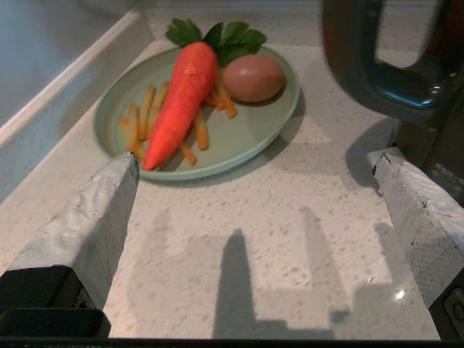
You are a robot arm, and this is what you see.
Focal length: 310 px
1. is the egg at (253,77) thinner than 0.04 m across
No
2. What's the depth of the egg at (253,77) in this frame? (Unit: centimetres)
Estimated at 29.5 cm.
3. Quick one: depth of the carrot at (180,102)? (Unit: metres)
Looks like 0.281 m.
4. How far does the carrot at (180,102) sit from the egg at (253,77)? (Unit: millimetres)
Around 73 mm, point to point.
